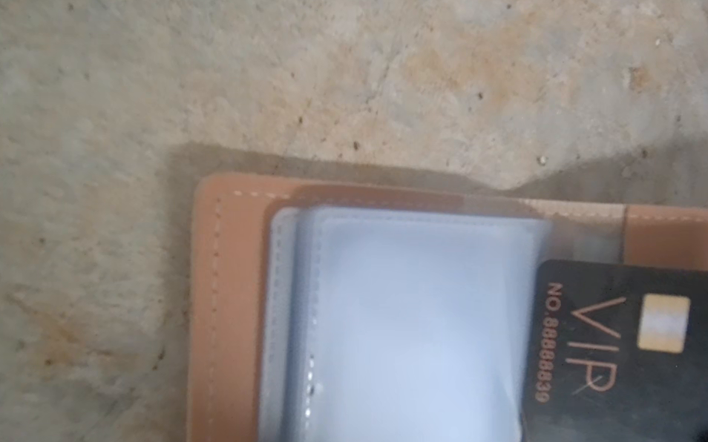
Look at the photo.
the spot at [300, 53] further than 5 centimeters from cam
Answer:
yep
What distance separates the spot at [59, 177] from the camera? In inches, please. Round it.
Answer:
Roughly 3 inches.
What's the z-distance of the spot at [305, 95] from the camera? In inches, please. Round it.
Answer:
Roughly 4 inches from the viewpoint.
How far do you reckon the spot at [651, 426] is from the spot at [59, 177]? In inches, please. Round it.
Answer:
Around 5 inches.
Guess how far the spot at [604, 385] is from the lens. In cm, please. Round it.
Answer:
Around 11 centimeters.
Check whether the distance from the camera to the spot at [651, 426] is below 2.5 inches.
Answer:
nope
